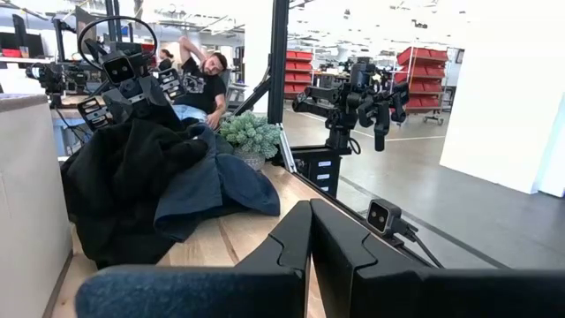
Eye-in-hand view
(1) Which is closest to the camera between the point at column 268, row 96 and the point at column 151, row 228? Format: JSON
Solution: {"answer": "point at column 151, row 228"}
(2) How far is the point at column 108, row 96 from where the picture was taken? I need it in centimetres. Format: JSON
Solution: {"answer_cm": 48.2}
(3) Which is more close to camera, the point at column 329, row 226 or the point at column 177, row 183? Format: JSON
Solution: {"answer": "point at column 329, row 226"}
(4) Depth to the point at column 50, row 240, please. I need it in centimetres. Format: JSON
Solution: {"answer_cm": 31.0}
